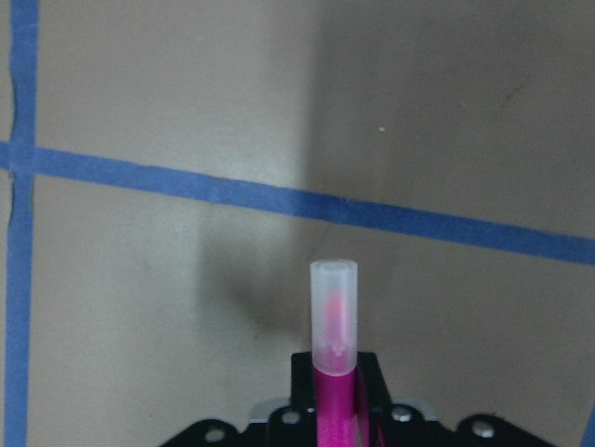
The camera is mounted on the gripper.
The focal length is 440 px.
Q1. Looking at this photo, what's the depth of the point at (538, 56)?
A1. That's 16.3 centimeters.

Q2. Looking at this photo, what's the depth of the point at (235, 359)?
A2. That's 19.0 centimeters.

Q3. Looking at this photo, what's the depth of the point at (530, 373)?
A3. That's 18.8 centimeters.

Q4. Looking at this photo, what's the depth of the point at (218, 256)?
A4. That's 18.1 centimeters.

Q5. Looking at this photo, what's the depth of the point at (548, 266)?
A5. That's 17.8 centimeters.

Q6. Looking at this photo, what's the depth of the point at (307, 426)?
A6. That's 11.7 centimeters.

